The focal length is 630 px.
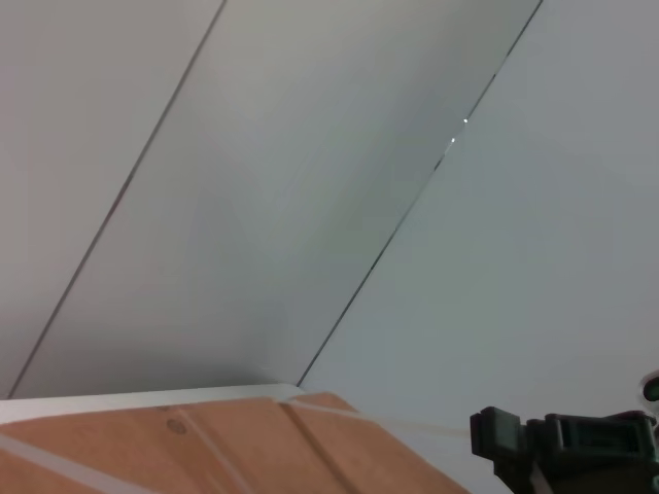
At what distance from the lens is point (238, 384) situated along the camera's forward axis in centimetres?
87.3

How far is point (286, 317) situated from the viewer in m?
0.862

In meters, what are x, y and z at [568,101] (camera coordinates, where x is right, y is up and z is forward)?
(0.306, 0.185, 0.787)

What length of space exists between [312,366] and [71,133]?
0.502 metres

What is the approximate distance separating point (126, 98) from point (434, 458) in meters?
0.578

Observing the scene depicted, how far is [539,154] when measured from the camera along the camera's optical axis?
79.9cm

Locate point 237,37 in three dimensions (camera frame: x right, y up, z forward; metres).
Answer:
(-0.085, 0.212, 0.628)

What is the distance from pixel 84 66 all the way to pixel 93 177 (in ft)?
0.354

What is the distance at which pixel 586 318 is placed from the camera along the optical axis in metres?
0.748

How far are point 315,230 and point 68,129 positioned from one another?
335 millimetres

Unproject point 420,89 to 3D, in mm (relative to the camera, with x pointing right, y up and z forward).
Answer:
(123, 203, 792)

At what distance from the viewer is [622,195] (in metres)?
0.743

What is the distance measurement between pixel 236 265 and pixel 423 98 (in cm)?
31.8

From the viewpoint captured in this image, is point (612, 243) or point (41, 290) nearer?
point (41, 290)

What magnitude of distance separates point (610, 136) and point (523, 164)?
0.339 feet

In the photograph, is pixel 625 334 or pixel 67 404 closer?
pixel 67 404

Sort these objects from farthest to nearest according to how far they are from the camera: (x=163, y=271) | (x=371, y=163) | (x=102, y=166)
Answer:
(x=371, y=163), (x=163, y=271), (x=102, y=166)

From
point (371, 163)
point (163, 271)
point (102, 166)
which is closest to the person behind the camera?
point (102, 166)

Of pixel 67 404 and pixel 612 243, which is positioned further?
pixel 612 243

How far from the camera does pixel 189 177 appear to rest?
0.675 metres

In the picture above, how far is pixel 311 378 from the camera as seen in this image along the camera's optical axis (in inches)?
36.83

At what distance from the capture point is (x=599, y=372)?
2.410 ft

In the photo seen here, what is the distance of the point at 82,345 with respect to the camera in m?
0.703
